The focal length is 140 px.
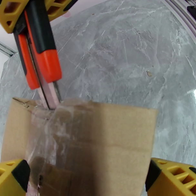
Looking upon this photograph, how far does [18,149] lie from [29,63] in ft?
0.23

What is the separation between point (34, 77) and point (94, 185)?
0.08m

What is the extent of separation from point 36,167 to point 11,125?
0.04m

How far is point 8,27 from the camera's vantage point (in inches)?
2.74

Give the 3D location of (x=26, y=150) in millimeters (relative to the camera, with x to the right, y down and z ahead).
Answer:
(-54, 40, 87)

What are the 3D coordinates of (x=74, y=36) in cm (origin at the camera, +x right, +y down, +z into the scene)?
(-6.3, -17.3, 35.2)

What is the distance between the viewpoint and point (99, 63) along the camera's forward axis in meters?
0.29

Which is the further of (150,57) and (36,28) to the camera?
(150,57)

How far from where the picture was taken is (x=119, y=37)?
0.947 feet

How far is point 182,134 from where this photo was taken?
183 millimetres

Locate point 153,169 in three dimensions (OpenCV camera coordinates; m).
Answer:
(0.040, 0.049, 0.078)

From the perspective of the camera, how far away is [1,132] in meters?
0.39

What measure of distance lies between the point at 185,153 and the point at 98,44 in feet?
0.96

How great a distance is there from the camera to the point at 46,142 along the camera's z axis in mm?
84

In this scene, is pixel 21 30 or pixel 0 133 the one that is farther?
pixel 0 133

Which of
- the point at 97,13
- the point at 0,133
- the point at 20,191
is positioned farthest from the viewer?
the point at 0,133

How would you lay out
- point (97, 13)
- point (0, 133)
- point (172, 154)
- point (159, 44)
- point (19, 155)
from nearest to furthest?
point (19, 155) < point (172, 154) < point (159, 44) < point (97, 13) < point (0, 133)

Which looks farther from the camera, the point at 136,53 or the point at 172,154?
the point at 136,53

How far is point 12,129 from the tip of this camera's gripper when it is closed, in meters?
0.07

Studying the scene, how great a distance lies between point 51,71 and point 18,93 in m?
0.39

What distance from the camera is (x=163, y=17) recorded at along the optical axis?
257 millimetres

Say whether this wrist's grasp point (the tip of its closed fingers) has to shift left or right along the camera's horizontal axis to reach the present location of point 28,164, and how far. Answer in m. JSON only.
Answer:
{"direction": "left", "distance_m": 0.046}

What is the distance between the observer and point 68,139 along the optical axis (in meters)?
0.08

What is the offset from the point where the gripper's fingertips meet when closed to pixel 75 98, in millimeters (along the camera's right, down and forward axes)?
(-44, -50, 199)

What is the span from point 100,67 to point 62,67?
0.11m

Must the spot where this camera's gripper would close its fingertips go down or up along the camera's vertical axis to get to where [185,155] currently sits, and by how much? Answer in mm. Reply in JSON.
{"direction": "down", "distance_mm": 41}

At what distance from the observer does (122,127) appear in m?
0.07
